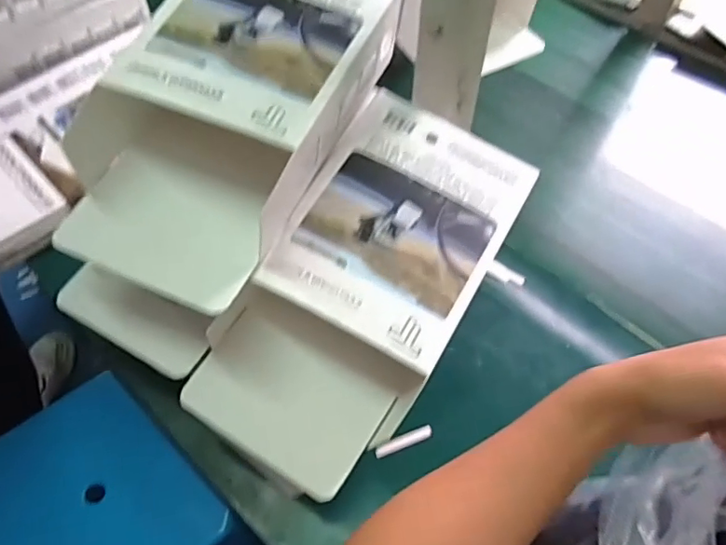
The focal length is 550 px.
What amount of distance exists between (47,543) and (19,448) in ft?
0.398

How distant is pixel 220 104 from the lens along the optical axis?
32.6 centimetres

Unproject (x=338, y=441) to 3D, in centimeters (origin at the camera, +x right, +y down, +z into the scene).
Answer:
(-1.6, 11.3, 36.6)

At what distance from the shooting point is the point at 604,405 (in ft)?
1.067

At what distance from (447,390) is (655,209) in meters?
0.296

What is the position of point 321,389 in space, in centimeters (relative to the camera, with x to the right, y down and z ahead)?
(-2.8, 8.2, 38.0)

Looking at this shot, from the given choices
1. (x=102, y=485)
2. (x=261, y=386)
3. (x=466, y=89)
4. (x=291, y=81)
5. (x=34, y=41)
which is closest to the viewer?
(x=291, y=81)

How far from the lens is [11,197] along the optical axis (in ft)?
1.716

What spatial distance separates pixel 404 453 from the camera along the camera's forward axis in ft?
1.417

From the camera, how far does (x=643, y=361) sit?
31.5 centimetres

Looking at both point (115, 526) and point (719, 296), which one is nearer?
point (719, 296)

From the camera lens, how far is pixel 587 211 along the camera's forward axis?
0.569m

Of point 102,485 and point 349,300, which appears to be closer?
point 349,300

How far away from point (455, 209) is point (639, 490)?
0.215 m

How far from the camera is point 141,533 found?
0.666m

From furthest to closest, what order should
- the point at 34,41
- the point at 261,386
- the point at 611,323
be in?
the point at 34,41 > the point at 611,323 > the point at 261,386

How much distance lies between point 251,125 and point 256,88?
2.7 cm

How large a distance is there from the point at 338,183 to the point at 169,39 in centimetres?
13.6

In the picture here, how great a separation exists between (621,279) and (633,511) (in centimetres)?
25.0

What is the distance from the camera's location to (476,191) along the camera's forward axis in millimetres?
379

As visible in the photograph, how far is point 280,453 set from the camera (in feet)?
1.196

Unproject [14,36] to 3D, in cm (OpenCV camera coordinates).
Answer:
(-36.5, -24.6, 59.4)

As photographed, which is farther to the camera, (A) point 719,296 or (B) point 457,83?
(A) point 719,296
